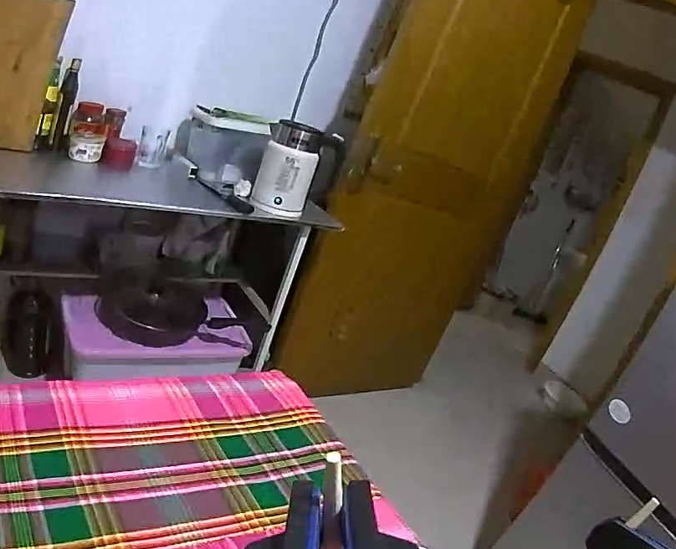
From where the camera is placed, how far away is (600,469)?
101.8 centimetres

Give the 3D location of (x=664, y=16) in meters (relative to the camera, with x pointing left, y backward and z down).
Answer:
(-1.928, -2.366, -1.662)

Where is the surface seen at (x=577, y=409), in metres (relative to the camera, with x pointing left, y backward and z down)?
(-1.352, -2.593, 0.715)

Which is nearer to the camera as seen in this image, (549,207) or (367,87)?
(367,87)

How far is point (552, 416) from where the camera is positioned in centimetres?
254.3

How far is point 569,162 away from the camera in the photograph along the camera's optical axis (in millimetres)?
3557

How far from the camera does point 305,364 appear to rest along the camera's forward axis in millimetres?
1788

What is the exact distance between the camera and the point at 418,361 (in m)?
2.222

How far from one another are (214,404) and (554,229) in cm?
378.3

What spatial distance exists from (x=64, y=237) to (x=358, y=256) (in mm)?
922

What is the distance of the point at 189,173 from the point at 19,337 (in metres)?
0.729

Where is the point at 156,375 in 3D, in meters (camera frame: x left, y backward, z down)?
(0.497, -1.328, 0.265)

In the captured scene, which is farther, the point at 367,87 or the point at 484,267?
the point at 484,267

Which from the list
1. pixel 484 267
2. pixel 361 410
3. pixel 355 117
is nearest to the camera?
pixel 355 117

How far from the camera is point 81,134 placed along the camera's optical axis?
1.272m

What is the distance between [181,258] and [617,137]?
10.037 ft

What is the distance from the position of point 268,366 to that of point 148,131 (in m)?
0.873

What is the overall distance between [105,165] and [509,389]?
89.67 inches

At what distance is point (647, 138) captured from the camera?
253.1cm

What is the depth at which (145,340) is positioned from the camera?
1.289 m

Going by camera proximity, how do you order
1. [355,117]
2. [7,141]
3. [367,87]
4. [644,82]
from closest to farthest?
[7,141]
[367,87]
[355,117]
[644,82]

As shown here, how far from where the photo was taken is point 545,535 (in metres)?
1.108

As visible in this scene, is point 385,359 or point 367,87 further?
point 385,359
